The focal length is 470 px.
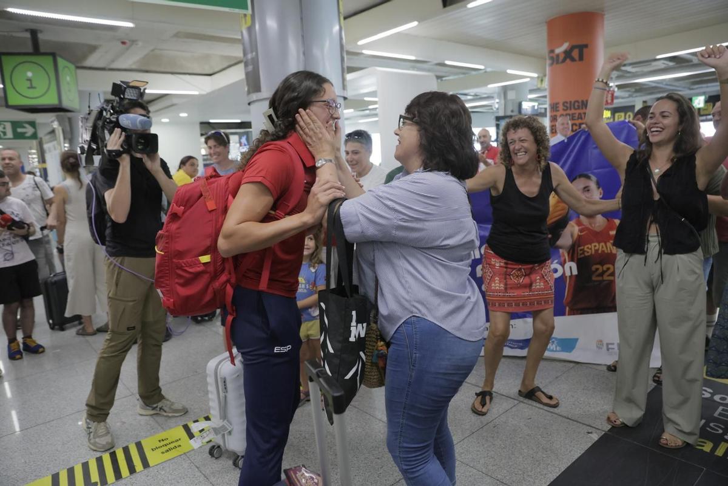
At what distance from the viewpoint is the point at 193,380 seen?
341cm

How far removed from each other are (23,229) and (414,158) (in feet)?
12.7

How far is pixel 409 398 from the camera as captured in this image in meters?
1.36

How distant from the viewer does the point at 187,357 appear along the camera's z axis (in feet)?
12.7

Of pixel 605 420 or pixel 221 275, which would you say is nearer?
pixel 221 275

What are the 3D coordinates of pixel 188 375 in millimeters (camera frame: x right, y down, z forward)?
(-1322, 997, 3514)

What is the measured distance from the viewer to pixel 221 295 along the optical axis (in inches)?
58.4

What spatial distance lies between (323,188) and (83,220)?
4051mm

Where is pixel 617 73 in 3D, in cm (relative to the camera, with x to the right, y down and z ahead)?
(732, -489, 1341)

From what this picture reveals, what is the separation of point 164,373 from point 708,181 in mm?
3700

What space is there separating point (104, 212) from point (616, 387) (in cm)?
292

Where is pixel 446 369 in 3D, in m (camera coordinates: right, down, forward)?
(0.24, 0.36, 1.33)

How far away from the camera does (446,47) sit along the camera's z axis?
962 centimetres

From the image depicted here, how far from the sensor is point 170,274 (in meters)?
1.47

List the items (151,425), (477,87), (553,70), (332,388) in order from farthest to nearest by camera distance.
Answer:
1. (477,87)
2. (553,70)
3. (151,425)
4. (332,388)

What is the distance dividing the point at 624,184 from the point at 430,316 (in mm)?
1710

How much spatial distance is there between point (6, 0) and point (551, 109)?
7602mm

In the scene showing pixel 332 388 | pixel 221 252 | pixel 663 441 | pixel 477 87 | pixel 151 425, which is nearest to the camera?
pixel 332 388

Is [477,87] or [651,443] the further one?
[477,87]

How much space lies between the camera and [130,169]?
2.39 metres

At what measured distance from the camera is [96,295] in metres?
4.55

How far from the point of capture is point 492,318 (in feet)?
9.20

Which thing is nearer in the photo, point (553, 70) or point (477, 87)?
point (553, 70)
